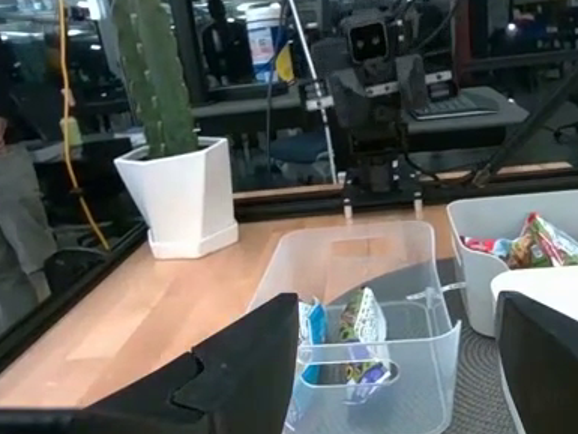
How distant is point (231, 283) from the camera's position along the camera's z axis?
22.56 inches

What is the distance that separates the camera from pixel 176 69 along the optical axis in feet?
2.152

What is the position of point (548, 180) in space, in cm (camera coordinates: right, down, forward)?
(39.5, -5.6, 69.4)

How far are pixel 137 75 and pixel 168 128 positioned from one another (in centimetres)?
7.4

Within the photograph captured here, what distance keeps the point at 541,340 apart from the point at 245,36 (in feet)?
4.148

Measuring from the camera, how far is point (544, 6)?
242.3 centimetres

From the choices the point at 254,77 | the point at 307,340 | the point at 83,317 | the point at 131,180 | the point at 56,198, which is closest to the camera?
the point at 307,340

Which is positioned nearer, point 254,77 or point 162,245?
point 162,245

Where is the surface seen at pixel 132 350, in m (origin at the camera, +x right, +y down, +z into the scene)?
(-0.142, 0.124, 0.470)

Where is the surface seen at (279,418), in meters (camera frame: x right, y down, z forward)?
(-0.001, 0.027, 0.064)

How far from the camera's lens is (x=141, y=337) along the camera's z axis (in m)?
0.492

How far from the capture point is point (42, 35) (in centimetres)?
238.7

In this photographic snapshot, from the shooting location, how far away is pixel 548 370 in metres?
0.075

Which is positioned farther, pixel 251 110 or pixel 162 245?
pixel 251 110

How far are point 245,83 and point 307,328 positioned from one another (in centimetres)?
122.1

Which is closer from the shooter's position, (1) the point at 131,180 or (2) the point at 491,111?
(1) the point at 131,180

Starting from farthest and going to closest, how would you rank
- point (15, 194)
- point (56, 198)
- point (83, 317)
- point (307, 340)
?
point (56, 198) → point (15, 194) → point (83, 317) → point (307, 340)

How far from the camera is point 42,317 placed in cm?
54.5

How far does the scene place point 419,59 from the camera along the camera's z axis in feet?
1.719

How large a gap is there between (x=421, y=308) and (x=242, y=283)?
0.215 metres

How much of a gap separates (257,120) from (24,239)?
0.733m

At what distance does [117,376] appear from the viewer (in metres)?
0.435

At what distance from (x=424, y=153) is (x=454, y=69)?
536 mm
